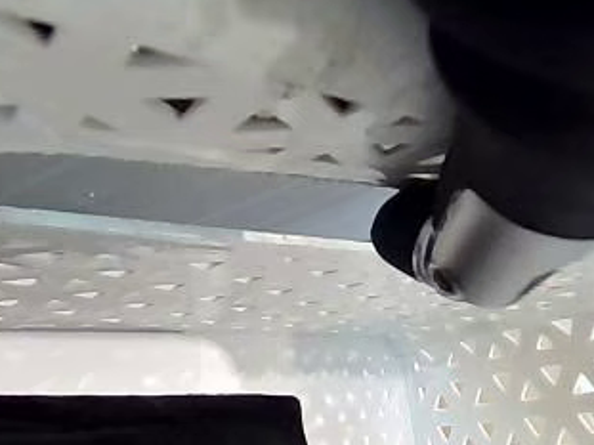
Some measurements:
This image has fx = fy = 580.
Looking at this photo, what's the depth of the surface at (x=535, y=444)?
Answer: The surface at (x=535, y=444) appears at a camera distance of 0.202 m.
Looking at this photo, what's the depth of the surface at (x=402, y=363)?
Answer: The surface at (x=402, y=363) appears at a camera distance of 0.258 m.
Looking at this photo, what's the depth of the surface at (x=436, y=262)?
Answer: The surface at (x=436, y=262) appears at a camera distance of 0.091 m.
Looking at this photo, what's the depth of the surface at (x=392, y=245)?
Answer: The surface at (x=392, y=245) appears at a camera distance of 0.110 m.
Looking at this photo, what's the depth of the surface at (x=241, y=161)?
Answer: The surface at (x=241, y=161) appears at a camera distance of 0.086 m.
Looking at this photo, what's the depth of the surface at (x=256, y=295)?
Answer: The surface at (x=256, y=295) appears at a camera distance of 0.188 m.
